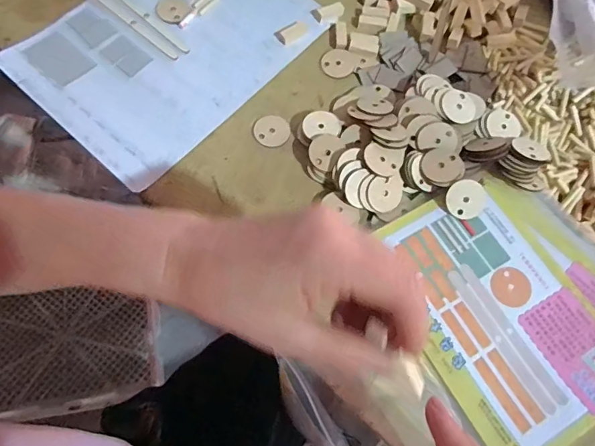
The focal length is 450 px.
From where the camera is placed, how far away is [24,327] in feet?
3.423

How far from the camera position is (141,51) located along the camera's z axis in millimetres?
447

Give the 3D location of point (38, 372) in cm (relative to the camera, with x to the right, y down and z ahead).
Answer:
(-59.0, 34.1, 102.4)

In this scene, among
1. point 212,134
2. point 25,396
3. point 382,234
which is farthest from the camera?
point 25,396

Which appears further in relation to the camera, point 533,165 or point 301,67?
point 301,67

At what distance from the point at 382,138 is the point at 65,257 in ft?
0.890

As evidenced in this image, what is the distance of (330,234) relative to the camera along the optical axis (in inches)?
7.86

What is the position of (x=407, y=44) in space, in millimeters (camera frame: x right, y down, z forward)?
(113, -183, 460)

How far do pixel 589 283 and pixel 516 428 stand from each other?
137mm

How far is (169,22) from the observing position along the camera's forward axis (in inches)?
18.22

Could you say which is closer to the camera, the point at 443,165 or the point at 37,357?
the point at 443,165

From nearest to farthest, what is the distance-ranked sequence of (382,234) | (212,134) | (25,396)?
1. (382,234)
2. (212,134)
3. (25,396)

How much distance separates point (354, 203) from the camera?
0.390 meters

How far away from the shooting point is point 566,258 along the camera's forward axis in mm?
383

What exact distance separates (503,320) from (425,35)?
0.289 metres

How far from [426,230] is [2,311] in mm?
1047

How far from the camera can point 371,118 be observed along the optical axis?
1.350ft

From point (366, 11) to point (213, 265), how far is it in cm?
37.9

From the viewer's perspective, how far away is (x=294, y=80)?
0.450 metres

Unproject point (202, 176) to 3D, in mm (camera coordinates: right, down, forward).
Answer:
(-86, -42, 408)

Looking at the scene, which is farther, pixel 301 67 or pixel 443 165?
pixel 301 67

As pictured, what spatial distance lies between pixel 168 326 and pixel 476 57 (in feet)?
2.966

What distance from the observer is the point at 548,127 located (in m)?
0.427
